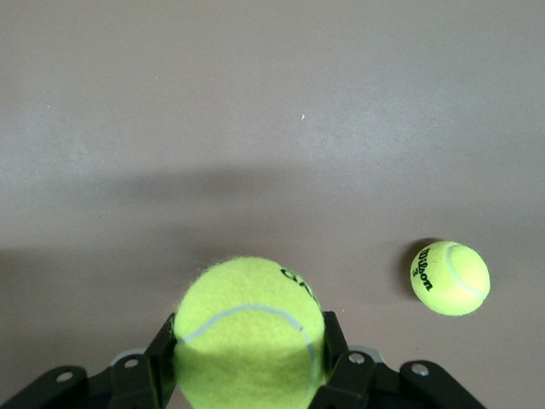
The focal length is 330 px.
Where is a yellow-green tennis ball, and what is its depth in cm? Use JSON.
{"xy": [249, 321], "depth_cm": 11.5}
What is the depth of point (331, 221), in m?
0.34
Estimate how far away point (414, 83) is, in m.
0.32
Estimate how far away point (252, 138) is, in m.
0.33
